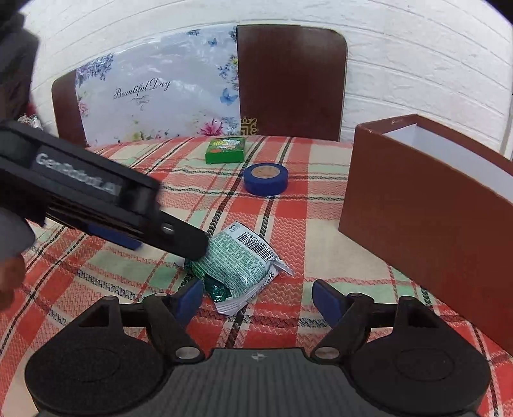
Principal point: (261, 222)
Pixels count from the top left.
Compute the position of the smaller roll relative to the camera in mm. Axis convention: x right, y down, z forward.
[5, -52, 266]
